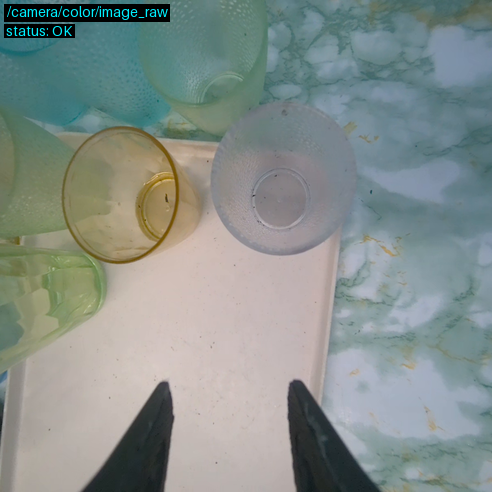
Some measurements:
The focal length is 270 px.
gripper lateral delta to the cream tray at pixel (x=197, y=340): 2.3 cm left
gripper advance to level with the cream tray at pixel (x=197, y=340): 10.8 cm
